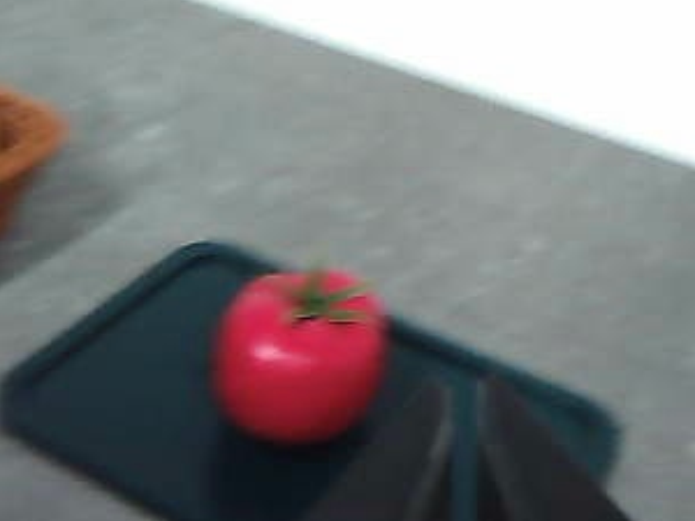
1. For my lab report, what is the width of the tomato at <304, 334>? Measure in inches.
roughly 2.9 in
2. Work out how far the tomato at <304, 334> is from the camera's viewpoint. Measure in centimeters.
roughly 45.2 cm
